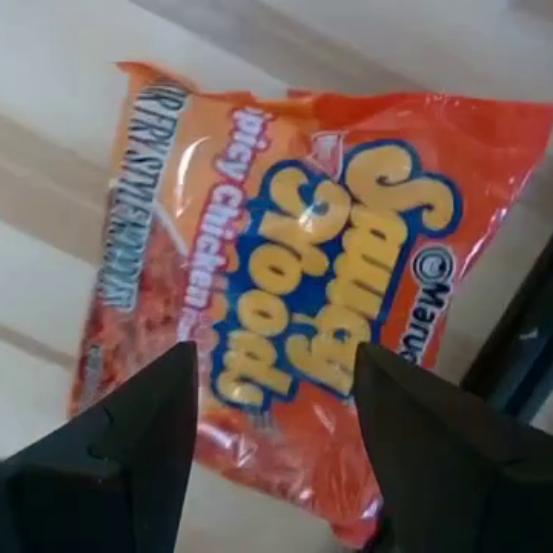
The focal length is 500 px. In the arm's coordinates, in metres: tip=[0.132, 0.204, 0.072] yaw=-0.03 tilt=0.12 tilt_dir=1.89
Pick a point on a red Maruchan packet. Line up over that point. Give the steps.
Red Maruchan packet: pixel (311, 269)
Spot straight below the gripper: (278, 312)
Error right in the image ≈ 0.009 m
Error up in the image ≈ 0.013 m
Image right, in the arm's axes = (cos(yaw), sin(yaw)) = (cos(-0.03), sin(-0.03)) = (1.000, -0.030)
Image up, in the arm's axes = (-sin(yaw), cos(yaw)) = (0.030, 1.000)
Move = error right × image right + error up × image up = 0.009 × (1.000, -0.030) + 0.013 × (0.030, 1.000) = (0.009, 0.013) m
Target = tip + move = (0.132, 0.204) + (0.009, 0.013) = (0.141, 0.217) m
Distance to move = √(0.009² + 0.013²) = 0.016 m
Lined up before moving (within 0.02 m)? 0.016 < 0.02, so yes
